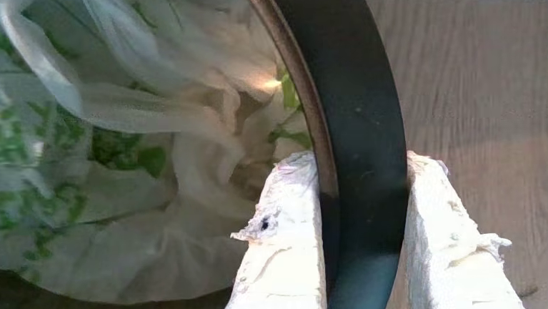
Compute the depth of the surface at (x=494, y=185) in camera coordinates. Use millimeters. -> 490mm
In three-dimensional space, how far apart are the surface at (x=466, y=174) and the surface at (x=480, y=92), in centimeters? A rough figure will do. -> 9cm
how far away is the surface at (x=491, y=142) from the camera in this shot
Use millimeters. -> 478mm
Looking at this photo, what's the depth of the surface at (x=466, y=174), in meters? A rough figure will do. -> 0.49m
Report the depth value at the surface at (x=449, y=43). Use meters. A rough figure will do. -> 0.46m
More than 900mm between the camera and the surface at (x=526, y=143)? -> no
